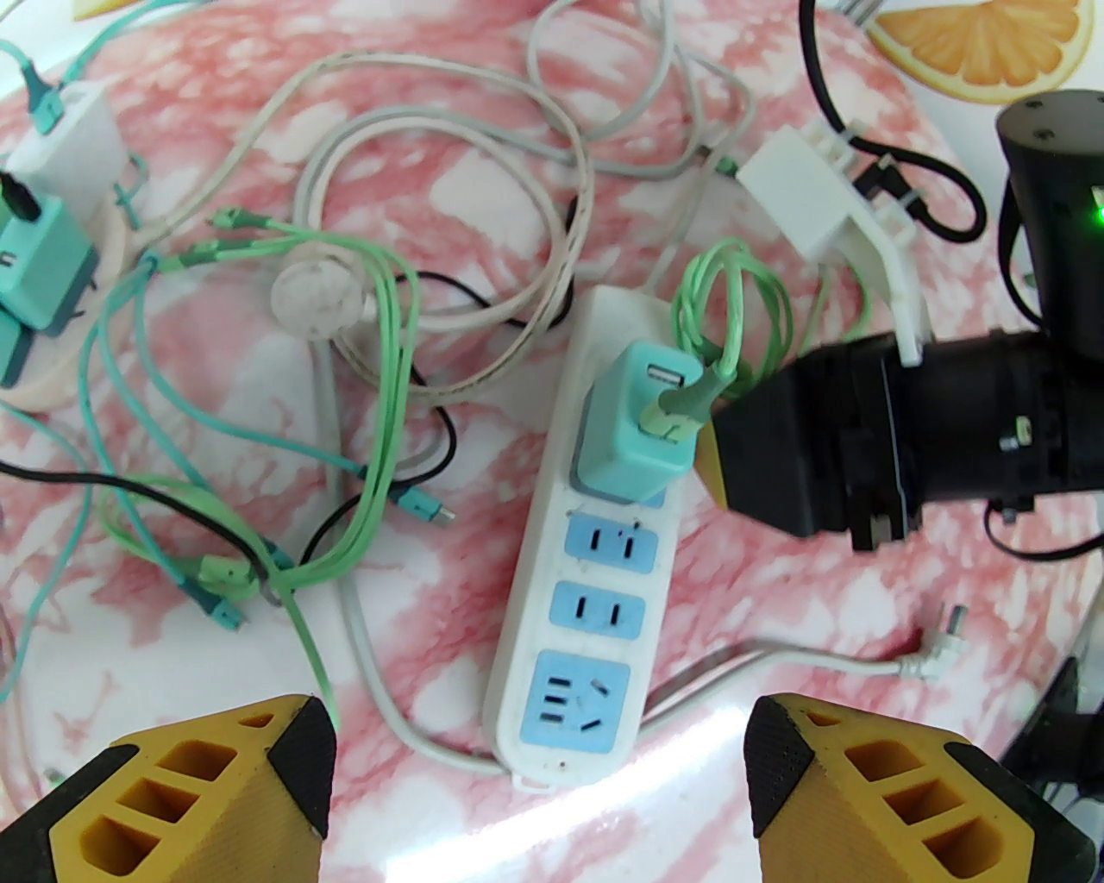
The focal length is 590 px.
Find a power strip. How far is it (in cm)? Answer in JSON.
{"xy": [518, 620], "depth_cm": 18.6}
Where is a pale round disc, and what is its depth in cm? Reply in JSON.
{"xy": [315, 297], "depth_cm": 19.3}
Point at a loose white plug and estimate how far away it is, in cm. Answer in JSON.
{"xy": [937, 642], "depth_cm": 24.4}
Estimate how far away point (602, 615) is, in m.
0.19
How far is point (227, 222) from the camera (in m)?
0.21
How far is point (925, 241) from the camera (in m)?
0.35
